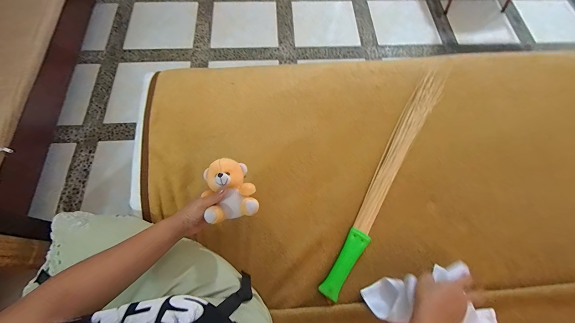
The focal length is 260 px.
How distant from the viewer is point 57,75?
1.217 m

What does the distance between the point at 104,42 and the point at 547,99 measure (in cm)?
218.0

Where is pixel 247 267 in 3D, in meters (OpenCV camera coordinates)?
(-0.092, 0.245, 0.605)

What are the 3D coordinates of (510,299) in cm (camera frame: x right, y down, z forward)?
(49.7, 30.7, 58.2)

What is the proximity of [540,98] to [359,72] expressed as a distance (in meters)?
0.572

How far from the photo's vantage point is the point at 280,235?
2.030 feet

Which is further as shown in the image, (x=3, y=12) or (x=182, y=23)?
(x=182, y=23)

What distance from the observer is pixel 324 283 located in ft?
1.873

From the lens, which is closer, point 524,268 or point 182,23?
point 524,268

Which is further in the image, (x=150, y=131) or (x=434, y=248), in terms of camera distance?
(x=150, y=131)

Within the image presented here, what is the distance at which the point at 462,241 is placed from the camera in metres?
0.622

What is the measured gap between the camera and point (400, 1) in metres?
1.824

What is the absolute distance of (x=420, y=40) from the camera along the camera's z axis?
1.670 metres

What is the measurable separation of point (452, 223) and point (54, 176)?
1667 millimetres

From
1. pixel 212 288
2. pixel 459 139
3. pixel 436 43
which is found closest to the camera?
pixel 212 288

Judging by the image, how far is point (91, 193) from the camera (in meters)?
1.270

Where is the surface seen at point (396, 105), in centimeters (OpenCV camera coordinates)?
(31.0, -15.9, 74.7)

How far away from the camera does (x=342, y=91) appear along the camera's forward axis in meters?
0.779

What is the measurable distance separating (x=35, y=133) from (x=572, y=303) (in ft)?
5.871

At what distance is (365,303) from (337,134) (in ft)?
1.358

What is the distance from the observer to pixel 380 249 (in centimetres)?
61.8

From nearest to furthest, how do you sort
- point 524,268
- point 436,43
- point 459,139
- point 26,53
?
point 524,268
point 459,139
point 26,53
point 436,43

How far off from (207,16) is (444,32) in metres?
1.566
